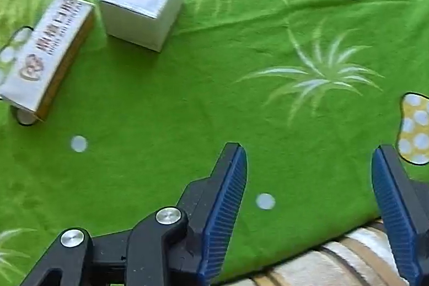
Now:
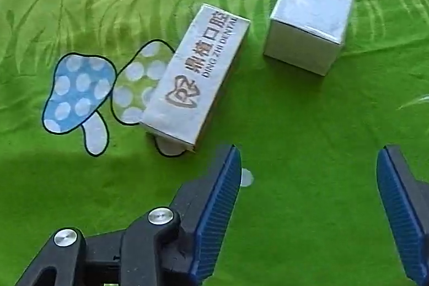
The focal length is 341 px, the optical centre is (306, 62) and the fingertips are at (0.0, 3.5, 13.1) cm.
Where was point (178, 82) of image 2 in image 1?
[29, 60]
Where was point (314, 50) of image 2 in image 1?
[142, 27]
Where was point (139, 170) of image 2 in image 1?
[3, 137]
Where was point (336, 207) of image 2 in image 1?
[160, 175]
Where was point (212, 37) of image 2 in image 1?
[60, 20]
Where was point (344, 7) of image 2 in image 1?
out of view
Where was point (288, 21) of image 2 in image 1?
[113, 1]
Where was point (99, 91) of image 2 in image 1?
out of view
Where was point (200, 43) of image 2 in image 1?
[51, 26]
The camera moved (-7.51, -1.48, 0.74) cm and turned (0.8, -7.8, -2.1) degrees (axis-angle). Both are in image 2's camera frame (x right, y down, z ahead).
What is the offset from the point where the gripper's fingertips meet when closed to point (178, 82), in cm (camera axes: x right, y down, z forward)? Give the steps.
In image 1: (29, 60)
Lens distortion: too large to triangulate
Estimated depth ≈ 16.4 cm
Right of the camera ≈ -6.5 cm
Down from the camera ≈ 1.0 cm
Offset = (right, down, depth) − fingertips = (-6.5, 1.0, 16.4) − (0.0, 3.5, 13.1) = (-6.5, -2.5, 3.3) cm
Between the fingers? no
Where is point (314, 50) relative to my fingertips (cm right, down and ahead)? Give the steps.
In image 1: (142, 27)
Lens distortion: too large to triangulate
Estimated depth ≈ 18.5 cm
Right of the camera = (x − centre x) × depth / focal length = (314 − 306) × 18.5 / 341 = 0.4 cm
Down from the camera = (y − centre y) × depth / focal length = (50 − 62) × 18.5 / 341 = -0.7 cm
Offset = (right, down, depth) − fingertips = (0.4, -0.7, 18.5) − (0.0, 3.5, 13.1) = (0.4, -4.2, 5.4) cm
Between the fingers? no
